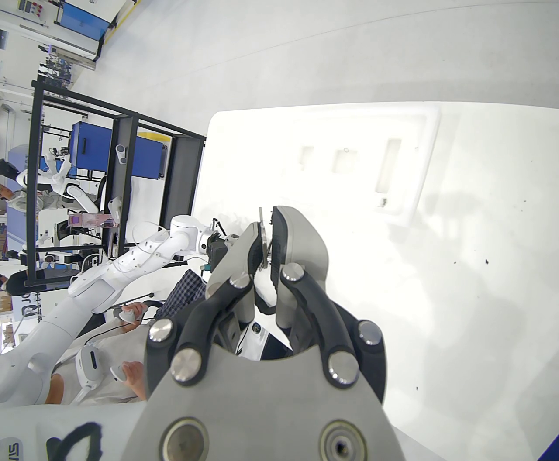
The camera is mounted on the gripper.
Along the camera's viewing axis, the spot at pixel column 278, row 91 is 129cm out.
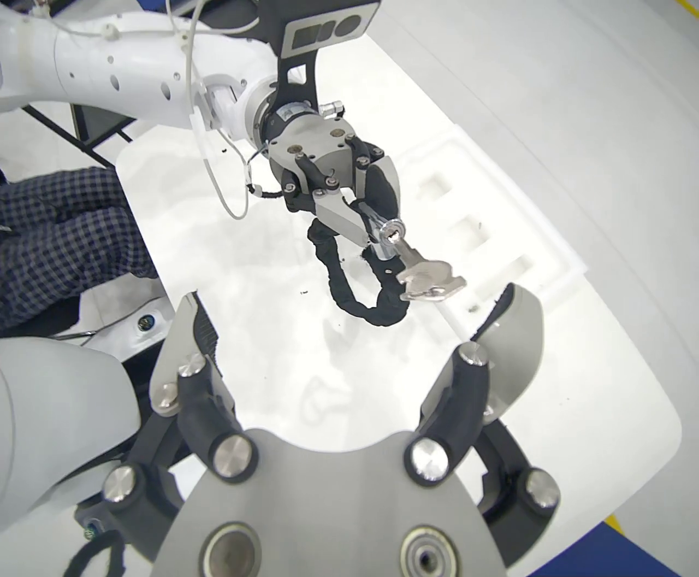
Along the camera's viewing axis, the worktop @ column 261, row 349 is 42cm out.
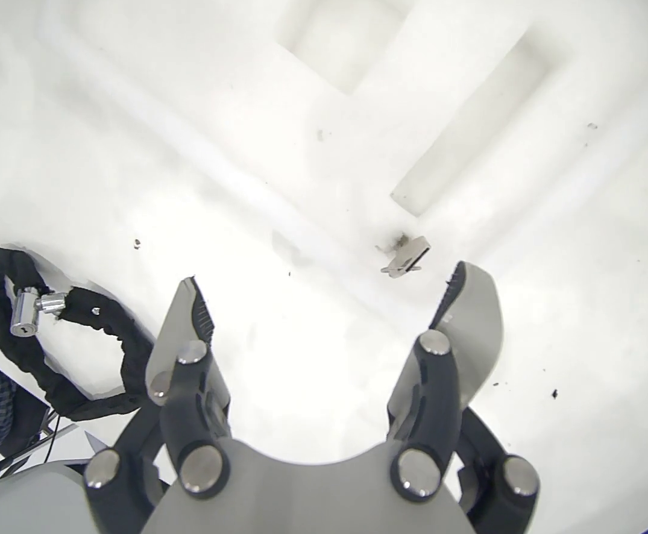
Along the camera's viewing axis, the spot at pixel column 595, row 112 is 15cm out.
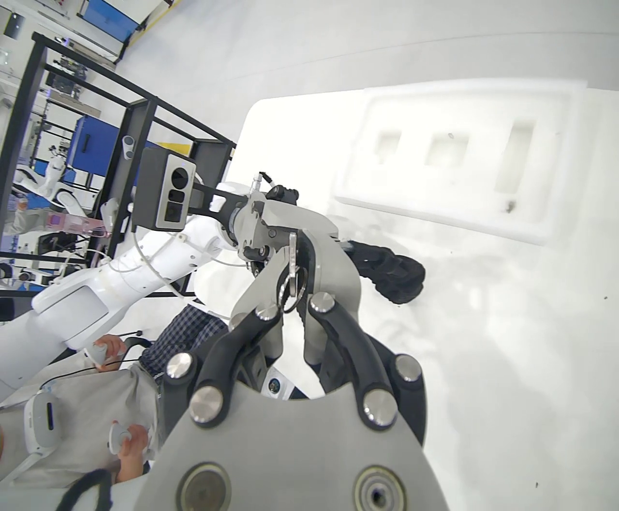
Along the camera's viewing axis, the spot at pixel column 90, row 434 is 55cm out.
